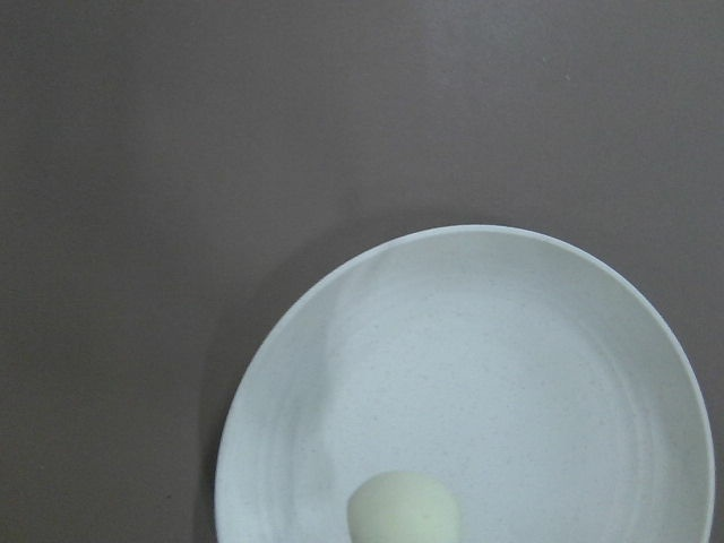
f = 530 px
- Where along the depth axis is pixel (257, 471), counting from the camera?
[A] 0.360 m
[B] 0.114 m
[C] 0.202 m
- C
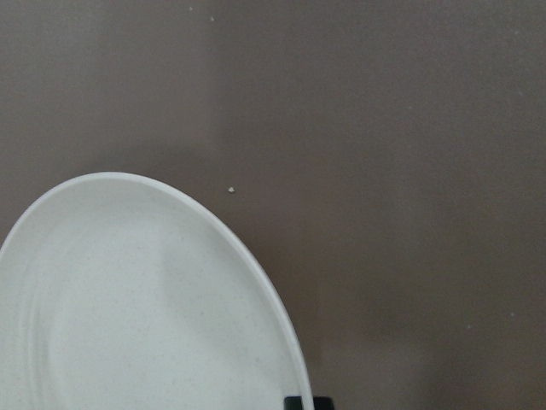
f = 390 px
- Where along the depth axis is pixel (456, 143), counting from the camera?
[A] 0.096 m
[B] 0.164 m
- B
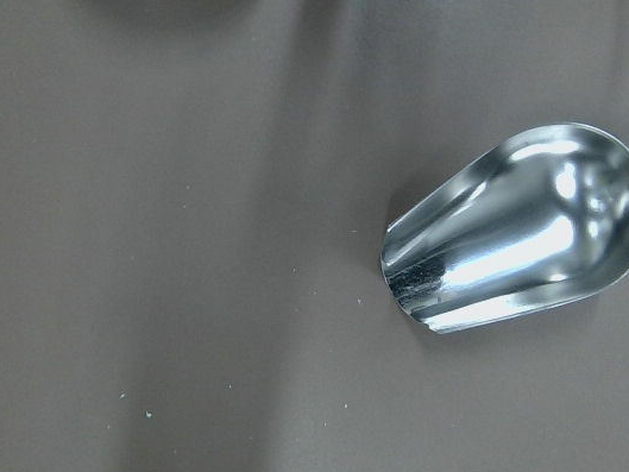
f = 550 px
- Where along the depth axis is pixel (486, 197), counting from the camera?
[A] 1.247 m
[B] 2.504 m
[C] 0.621 m
[D] 0.309 m
- D
